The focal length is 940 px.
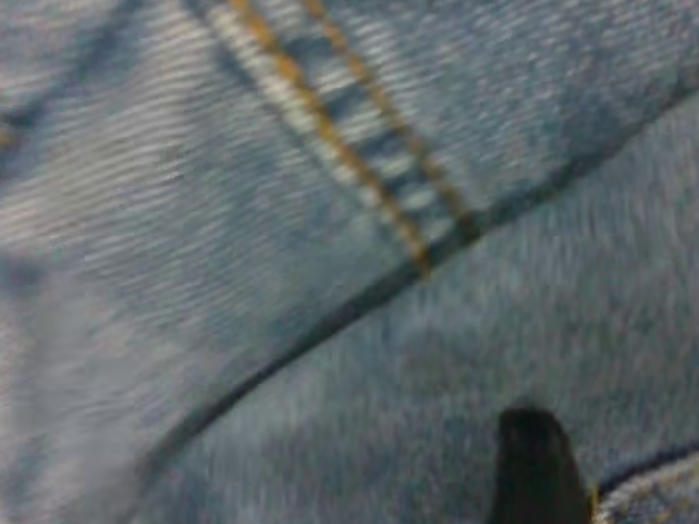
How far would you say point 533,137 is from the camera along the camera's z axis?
5.12 inches

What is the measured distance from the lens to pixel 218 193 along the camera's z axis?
0.137 metres

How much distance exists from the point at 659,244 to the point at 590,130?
0.064ft

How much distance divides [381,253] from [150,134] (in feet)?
0.121

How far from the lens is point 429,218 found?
13.5 centimetres

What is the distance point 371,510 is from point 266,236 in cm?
4.2

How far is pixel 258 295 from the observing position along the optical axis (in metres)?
0.139

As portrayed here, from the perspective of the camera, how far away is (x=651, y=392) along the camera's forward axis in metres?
0.122

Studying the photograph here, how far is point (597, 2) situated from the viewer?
125 millimetres

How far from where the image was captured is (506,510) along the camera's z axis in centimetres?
9.9

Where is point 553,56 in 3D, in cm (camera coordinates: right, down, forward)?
(2.7, -2.8, 12.6)

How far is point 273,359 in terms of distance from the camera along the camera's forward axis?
0.142 meters

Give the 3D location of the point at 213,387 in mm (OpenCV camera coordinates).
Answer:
(-20, 19, 142)

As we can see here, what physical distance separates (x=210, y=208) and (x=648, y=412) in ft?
0.219

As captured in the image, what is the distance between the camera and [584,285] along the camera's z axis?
0.122m

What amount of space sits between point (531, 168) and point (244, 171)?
0.041 m

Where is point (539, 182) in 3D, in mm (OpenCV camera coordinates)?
(27, -11, 132)
